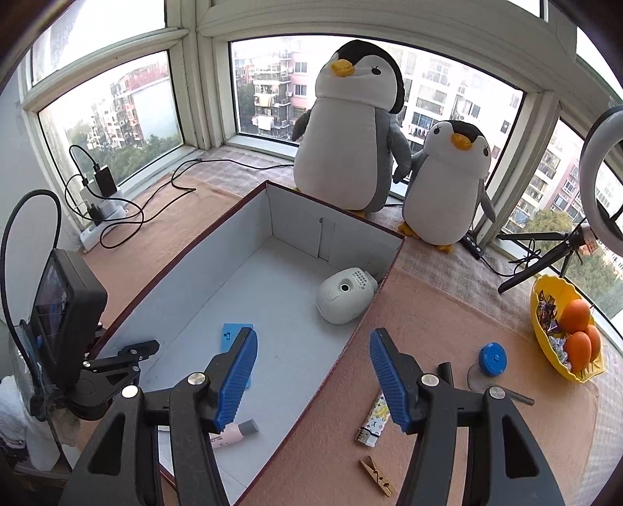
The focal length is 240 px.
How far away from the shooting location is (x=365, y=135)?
306 millimetres

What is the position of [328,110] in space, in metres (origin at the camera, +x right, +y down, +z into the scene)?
(0.023, -0.241, 0.305)

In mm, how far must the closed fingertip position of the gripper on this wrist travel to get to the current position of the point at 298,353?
149

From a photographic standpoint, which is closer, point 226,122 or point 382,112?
point 382,112

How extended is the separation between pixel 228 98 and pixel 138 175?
0.31m

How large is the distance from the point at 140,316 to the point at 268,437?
18.2 cm

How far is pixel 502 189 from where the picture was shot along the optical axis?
303 millimetres

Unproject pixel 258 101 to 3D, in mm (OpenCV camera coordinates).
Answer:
(-138, -429, 492)

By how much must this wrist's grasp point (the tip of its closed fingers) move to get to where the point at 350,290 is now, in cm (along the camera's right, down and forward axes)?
(4.0, -1.3, 13.4)

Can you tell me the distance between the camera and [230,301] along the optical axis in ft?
0.99

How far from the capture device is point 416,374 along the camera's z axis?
0.08 m

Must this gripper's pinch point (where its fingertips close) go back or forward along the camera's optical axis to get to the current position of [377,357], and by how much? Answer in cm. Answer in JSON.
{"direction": "back", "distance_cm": 3.0}

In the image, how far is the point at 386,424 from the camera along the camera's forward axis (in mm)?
217

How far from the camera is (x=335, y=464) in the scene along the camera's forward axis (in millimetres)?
190

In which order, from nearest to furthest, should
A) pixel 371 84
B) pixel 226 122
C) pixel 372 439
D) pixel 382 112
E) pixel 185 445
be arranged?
1. pixel 185 445
2. pixel 372 439
3. pixel 371 84
4. pixel 382 112
5. pixel 226 122

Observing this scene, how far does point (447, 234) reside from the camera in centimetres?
34.7

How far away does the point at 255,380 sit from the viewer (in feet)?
0.80

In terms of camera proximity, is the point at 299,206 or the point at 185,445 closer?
the point at 185,445

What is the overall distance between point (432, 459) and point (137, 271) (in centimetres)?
43.1

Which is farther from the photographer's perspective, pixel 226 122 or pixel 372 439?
pixel 226 122

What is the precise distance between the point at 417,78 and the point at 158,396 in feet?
1.66

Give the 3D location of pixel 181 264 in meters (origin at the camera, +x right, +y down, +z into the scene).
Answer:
(-0.137, -0.006, 0.225)

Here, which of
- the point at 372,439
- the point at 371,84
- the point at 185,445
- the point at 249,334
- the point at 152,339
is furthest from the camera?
the point at 371,84

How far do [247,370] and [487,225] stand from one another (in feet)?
1.51

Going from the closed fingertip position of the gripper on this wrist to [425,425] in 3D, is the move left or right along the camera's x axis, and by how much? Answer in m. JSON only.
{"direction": "right", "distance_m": 0.032}

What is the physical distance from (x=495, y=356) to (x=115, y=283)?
600 millimetres

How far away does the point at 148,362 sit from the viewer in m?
0.23
